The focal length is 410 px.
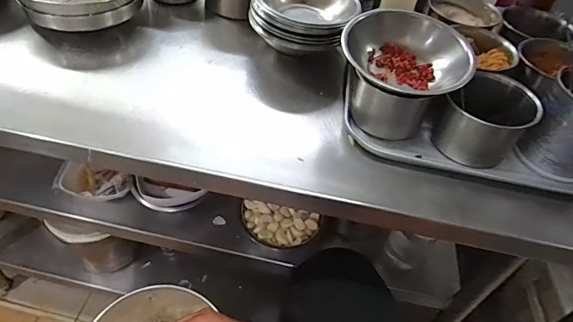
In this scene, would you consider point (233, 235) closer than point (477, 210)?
No

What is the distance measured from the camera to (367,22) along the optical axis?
526 mm

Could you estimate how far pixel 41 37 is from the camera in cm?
66.0

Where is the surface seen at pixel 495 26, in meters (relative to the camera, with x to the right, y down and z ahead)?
(0.344, -0.223, 0.667)

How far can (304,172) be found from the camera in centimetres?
52.7

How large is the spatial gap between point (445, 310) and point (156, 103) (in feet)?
2.13

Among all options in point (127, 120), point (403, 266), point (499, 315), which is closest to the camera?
point (127, 120)

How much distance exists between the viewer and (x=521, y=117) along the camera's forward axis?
552 mm

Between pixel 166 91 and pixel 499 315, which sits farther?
pixel 499 315

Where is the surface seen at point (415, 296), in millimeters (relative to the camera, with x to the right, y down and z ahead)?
(250, 261, 815)

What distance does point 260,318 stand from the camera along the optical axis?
1.11 m

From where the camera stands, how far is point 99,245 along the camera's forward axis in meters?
1.08

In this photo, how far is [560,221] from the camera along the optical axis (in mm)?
513

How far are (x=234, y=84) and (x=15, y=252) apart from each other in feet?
3.12

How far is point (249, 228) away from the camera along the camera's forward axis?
0.77 meters

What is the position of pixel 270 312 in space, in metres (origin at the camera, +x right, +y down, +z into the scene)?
(-0.044, 0.398, 1.098)

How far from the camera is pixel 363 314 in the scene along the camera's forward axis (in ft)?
2.19

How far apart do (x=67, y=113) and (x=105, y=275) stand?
73.7 cm

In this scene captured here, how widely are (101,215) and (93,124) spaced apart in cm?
36.2

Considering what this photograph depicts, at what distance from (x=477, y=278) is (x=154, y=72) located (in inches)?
26.11

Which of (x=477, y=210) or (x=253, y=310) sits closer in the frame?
(x=477, y=210)

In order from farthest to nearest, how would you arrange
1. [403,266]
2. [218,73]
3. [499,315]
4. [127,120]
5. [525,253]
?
[499,315]
[403,266]
[218,73]
[127,120]
[525,253]

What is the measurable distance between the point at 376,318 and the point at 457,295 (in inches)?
8.25
